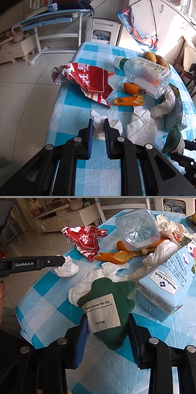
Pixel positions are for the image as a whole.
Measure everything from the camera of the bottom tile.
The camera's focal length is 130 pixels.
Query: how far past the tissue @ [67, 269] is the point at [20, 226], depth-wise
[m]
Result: Just about 3.21 m.
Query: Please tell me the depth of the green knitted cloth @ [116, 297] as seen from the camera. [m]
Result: That's 0.12 m.
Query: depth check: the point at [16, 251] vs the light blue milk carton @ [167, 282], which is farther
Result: It would be the point at [16, 251].
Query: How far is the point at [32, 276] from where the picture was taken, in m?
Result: Roughly 1.28 m.
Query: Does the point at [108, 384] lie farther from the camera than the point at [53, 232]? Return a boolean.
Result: False
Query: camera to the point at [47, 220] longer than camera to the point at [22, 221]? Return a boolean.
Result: False
